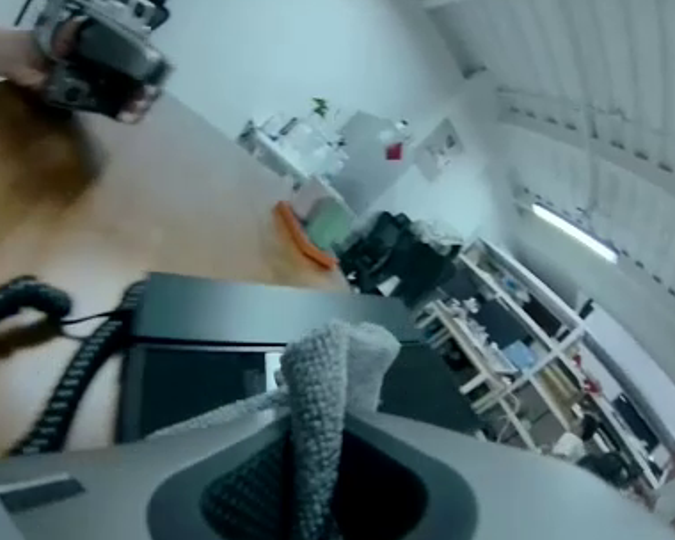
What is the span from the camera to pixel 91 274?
116 millimetres

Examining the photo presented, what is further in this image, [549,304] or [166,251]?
[549,304]

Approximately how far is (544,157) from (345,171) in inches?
88.98

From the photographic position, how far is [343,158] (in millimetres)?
1520

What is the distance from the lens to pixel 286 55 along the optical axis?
178.6 cm

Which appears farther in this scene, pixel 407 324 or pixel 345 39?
pixel 345 39

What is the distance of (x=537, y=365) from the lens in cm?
230.1

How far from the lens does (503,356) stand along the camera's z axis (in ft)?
7.142

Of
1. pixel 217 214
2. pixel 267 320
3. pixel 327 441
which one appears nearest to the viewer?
pixel 327 441

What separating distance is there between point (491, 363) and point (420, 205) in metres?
1.800

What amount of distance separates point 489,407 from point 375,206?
8.127 ft

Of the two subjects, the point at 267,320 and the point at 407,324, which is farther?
the point at 407,324

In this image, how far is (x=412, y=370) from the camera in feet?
0.525

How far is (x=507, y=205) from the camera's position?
3342 mm

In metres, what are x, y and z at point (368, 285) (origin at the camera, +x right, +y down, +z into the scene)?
(0.254, 0.123, 2.173)

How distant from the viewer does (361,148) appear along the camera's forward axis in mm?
2066

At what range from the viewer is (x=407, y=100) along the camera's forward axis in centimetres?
226.3

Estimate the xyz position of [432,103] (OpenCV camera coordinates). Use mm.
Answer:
(955, -1636, 2340)

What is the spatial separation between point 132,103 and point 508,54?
116.52 inches

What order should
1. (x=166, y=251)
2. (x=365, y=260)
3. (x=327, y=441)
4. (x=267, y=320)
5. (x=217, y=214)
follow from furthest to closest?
(x=365, y=260)
(x=217, y=214)
(x=166, y=251)
(x=267, y=320)
(x=327, y=441)

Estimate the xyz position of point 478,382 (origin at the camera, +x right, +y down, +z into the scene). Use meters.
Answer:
(1.155, 0.914, 1.968)

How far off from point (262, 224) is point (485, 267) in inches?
148.80

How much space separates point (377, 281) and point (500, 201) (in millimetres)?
2425
